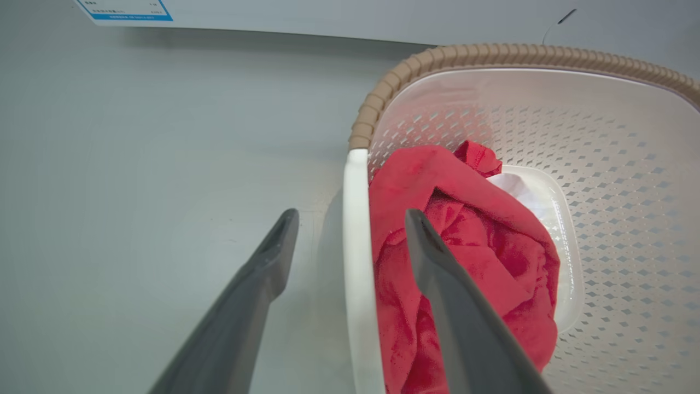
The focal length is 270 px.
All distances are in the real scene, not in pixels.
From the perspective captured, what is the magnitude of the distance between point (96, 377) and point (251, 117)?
25.3 cm

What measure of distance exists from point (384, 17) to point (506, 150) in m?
0.16

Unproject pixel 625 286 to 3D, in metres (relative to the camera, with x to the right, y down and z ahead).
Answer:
(0.251, 0.071, 0.231)

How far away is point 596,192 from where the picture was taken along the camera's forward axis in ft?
0.79

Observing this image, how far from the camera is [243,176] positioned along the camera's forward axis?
0.818ft

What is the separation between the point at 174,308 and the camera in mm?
217

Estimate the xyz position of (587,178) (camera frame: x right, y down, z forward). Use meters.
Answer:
(0.221, -0.028, 0.241)

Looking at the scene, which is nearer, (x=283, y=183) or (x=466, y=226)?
(x=466, y=226)

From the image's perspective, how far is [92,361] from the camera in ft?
0.65

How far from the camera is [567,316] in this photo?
26.1cm

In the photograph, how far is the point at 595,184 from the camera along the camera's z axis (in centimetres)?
23.9

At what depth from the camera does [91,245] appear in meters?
0.21

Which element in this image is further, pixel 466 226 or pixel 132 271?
pixel 132 271

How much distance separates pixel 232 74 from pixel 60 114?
0.530 feet

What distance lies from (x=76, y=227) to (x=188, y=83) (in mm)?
162

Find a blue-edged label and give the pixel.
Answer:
(126, 10)

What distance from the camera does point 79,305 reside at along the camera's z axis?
0.20 meters
